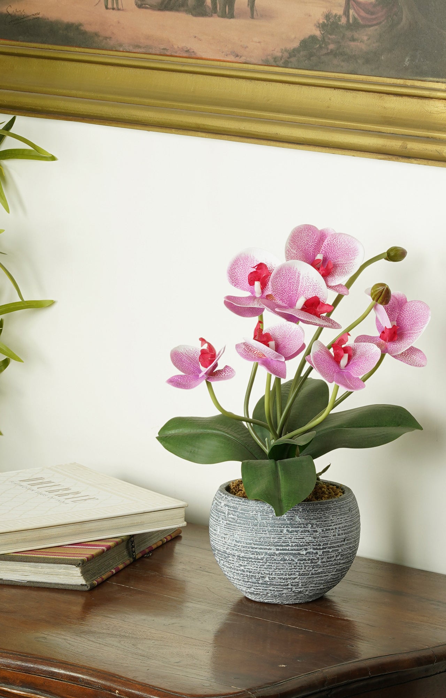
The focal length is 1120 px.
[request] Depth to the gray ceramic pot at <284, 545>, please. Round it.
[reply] About 94 centimeters from the camera.
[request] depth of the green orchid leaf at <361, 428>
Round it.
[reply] It's 98 centimeters away.
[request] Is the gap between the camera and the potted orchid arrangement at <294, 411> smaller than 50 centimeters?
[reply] Nope.
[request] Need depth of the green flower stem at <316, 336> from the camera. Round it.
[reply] Its depth is about 97 centimeters.
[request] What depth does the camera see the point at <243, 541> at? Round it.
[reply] 95 centimeters or so.
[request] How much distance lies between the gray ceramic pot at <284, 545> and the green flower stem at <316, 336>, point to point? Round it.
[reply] About 18 centimeters, straight-line.
